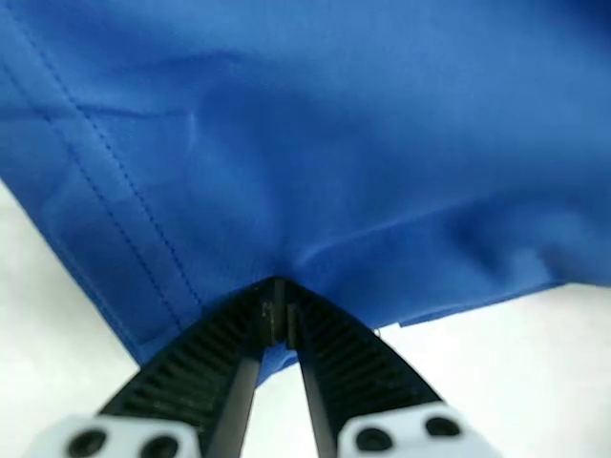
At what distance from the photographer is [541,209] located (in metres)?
0.11

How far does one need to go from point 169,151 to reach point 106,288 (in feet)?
0.14

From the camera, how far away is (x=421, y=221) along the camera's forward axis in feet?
0.39

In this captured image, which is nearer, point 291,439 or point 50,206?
point 50,206

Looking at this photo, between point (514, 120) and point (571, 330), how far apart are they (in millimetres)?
67

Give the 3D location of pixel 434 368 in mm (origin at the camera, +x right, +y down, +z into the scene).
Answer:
(40, 43, 133)

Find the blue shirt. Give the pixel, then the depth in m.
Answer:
[315, 143], 0.106 m

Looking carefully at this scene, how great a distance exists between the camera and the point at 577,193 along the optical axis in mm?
109

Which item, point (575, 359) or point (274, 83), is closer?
point (274, 83)

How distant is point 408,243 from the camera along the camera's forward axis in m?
0.12

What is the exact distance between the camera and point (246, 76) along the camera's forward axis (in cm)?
9.8

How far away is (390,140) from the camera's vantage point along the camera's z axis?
0.11m

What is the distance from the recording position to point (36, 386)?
0.13 m

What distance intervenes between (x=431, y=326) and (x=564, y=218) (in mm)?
45

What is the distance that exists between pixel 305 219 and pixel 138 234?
0.04 meters

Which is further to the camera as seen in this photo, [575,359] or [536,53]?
[575,359]

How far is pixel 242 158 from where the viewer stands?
0.349 ft

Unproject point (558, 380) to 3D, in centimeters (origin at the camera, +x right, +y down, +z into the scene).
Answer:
(8.0, 4.8, 13.6)
